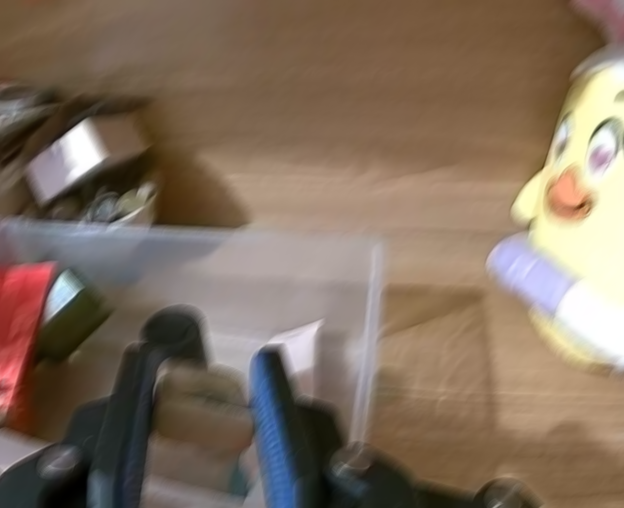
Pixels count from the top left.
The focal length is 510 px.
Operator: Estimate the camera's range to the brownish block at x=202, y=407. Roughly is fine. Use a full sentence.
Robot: Relative to the camera, the brownish block at x=202, y=407 sits at a depth of 120 mm.
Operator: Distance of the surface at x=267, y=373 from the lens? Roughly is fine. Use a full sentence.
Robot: In camera coordinates, the surface at x=267, y=373 has a depth of 111 mm.
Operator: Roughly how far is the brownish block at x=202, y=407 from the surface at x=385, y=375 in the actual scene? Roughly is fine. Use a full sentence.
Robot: A string stretched from the brownish block at x=202, y=407 to the surface at x=385, y=375 would measure 190 mm.
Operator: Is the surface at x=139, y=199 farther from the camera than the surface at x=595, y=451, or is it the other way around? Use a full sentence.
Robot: Comparing how far the surface at x=139, y=199 and the surface at x=595, y=451 are from the camera, the farther is the surface at x=139, y=199.
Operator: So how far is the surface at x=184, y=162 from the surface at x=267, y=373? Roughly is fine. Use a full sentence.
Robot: A string stretched from the surface at x=184, y=162 to the surface at x=267, y=373 would measure 326 mm.
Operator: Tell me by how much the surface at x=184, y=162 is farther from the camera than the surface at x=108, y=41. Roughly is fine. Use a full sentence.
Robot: Behind the surface at x=108, y=41, at a greater camera distance, sits the surface at x=184, y=162, by 53 mm.
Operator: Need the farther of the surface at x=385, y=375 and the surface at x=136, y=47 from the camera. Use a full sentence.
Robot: Of the surface at x=385, y=375 and the surface at x=136, y=47, the one with the larger depth is the surface at x=136, y=47.
